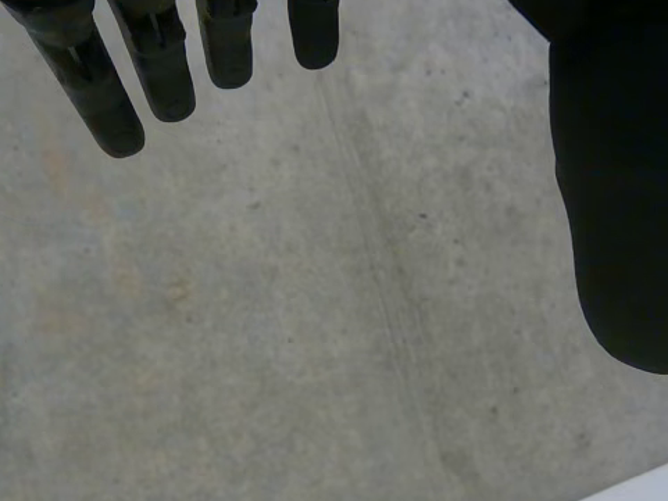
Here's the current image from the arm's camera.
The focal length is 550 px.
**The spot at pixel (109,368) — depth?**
61.6 cm

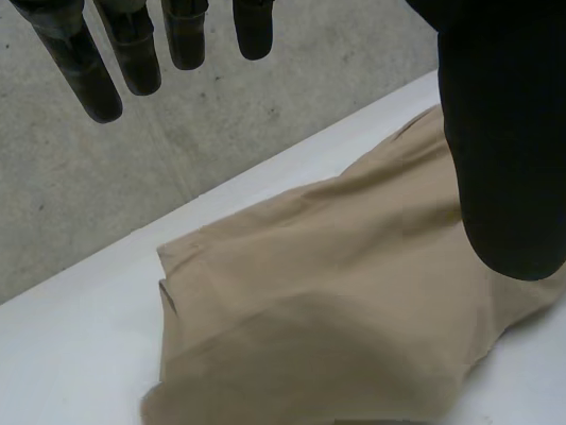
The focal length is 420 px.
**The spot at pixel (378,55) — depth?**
88.1 cm

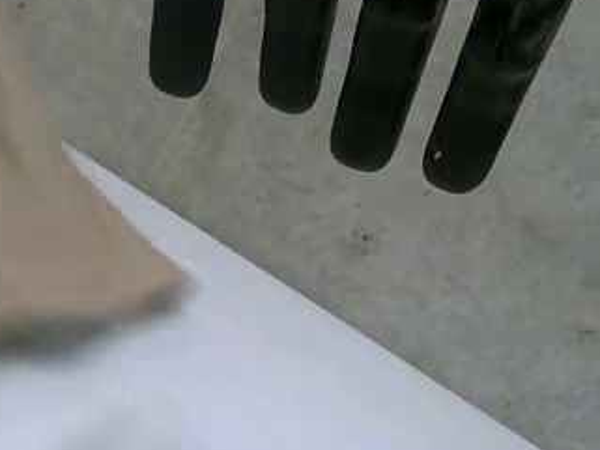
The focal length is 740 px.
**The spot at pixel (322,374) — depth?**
57.4 cm

